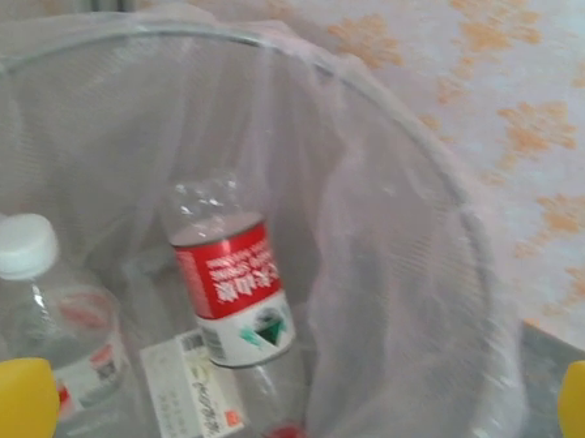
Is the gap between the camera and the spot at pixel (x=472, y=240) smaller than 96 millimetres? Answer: no
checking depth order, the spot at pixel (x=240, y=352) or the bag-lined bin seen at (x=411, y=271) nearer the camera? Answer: Should be the bag-lined bin seen at (x=411, y=271).
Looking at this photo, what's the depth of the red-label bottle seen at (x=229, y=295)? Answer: Roughly 334 millimetres.
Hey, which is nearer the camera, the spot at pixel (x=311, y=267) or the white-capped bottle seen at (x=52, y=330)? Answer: Going with the white-capped bottle seen at (x=52, y=330).
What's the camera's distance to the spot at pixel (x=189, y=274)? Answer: Estimated at 339 millimetres.
